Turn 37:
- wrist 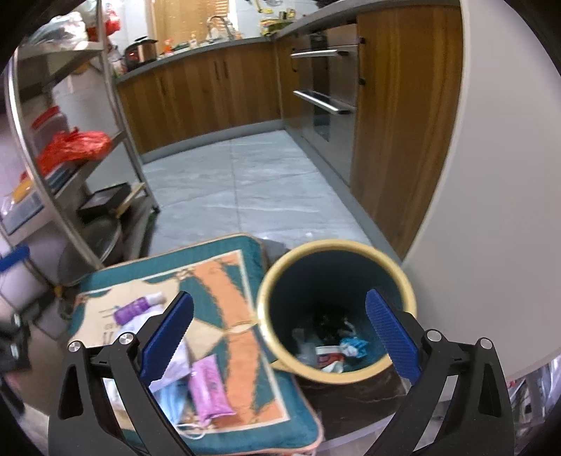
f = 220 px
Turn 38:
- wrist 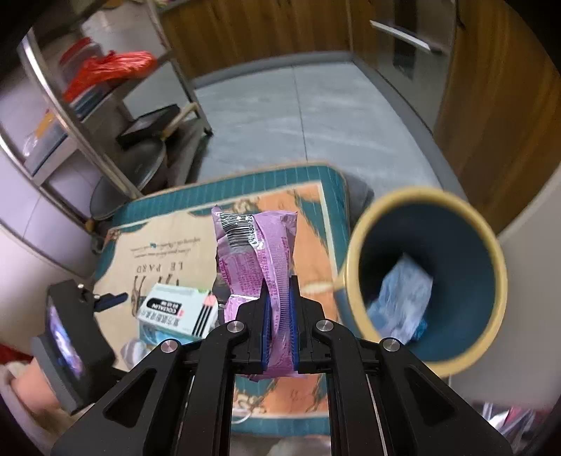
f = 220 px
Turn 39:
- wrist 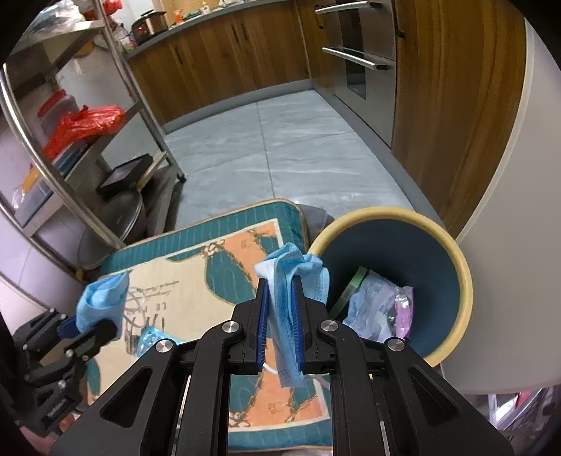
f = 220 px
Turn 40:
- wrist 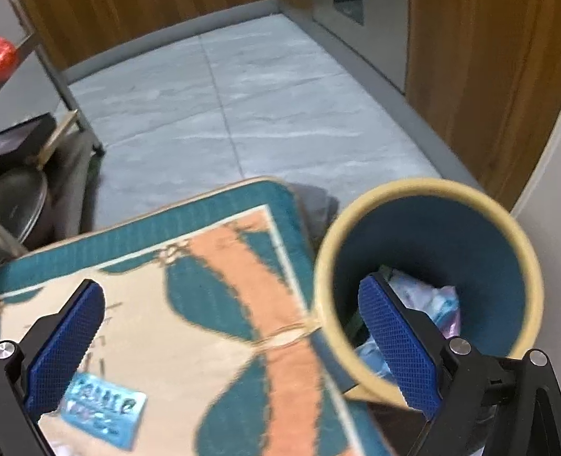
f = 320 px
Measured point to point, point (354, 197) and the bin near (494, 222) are thirty-eight centimetres apart.
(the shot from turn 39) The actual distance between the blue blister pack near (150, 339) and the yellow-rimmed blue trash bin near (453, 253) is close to fifty-one centimetres.
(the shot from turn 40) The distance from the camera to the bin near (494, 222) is thirty-two centimetres.
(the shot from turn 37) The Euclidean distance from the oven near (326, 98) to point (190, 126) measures one hundred eleven centimetres.
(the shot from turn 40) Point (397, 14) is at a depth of fifty-five centimetres.
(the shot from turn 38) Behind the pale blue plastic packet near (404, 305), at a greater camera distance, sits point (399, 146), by thirty-two centimetres.
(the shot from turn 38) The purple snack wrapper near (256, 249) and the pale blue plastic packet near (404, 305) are thirty-five centimetres apart.
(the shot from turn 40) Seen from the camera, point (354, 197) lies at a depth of sixty-eight centimetres.
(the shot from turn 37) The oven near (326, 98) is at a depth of seventy-two centimetres.
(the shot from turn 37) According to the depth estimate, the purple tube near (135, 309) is thirty-two centimetres from the camera.
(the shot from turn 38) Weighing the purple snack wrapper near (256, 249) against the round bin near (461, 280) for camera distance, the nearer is the purple snack wrapper.
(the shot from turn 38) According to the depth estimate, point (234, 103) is one hundred one centimetres from the camera.
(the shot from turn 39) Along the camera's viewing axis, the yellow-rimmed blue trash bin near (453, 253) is twenty-five centimetres out.
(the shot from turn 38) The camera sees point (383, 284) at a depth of thirty-four centimetres.
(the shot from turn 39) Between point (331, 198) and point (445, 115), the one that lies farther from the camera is point (331, 198).
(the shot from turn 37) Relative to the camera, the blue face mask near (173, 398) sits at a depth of twenty-one centimetres.
